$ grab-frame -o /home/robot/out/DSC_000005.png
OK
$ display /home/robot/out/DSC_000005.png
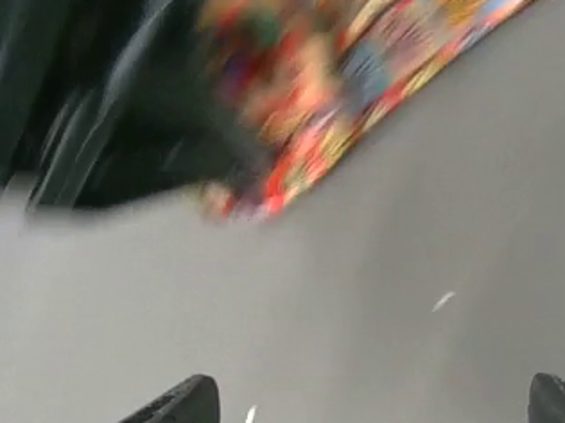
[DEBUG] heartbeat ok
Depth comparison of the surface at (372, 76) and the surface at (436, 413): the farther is the surface at (372, 76).
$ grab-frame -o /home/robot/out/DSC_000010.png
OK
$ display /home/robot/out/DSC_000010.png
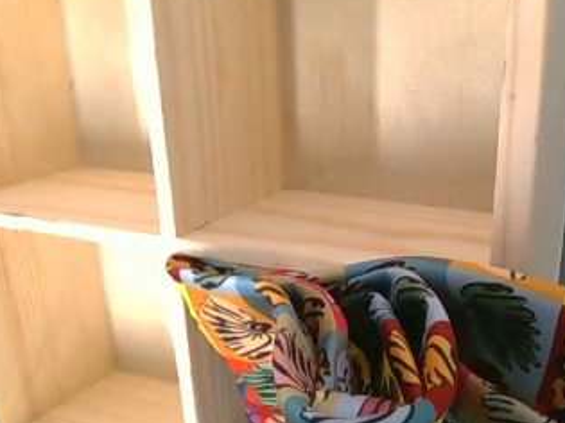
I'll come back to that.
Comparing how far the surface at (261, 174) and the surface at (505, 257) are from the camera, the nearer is the surface at (505, 257).
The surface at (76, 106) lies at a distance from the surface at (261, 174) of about 7.2 cm.
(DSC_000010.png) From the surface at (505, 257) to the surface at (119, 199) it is 11.2 cm.
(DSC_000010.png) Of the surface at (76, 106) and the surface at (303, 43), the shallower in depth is the surface at (303, 43).
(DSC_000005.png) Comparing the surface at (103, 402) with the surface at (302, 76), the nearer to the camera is the surface at (302, 76).
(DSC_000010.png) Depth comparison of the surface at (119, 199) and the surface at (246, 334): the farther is the surface at (119, 199).
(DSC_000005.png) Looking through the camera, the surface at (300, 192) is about 26.3 cm away.
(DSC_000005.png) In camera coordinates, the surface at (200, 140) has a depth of 22.4 cm.
